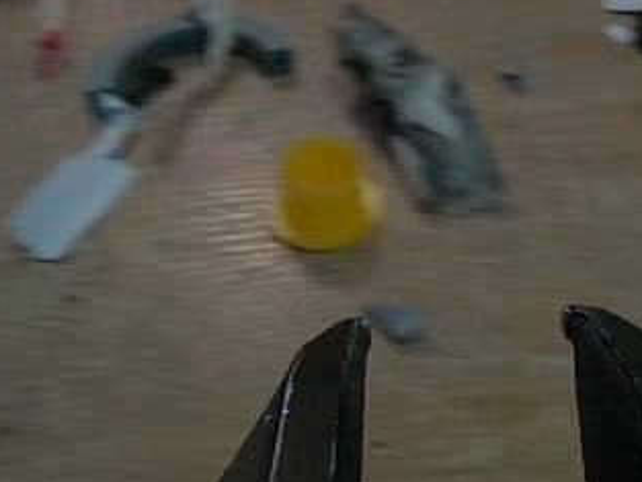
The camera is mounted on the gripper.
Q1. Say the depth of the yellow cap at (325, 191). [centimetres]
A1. 20.8

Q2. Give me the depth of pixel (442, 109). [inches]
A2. 9.3

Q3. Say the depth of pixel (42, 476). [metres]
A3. 0.184

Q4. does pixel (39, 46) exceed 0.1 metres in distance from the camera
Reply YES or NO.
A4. YES

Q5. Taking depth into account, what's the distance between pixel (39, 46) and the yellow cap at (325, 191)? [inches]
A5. 5.8

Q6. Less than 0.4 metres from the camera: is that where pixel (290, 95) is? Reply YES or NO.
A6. YES

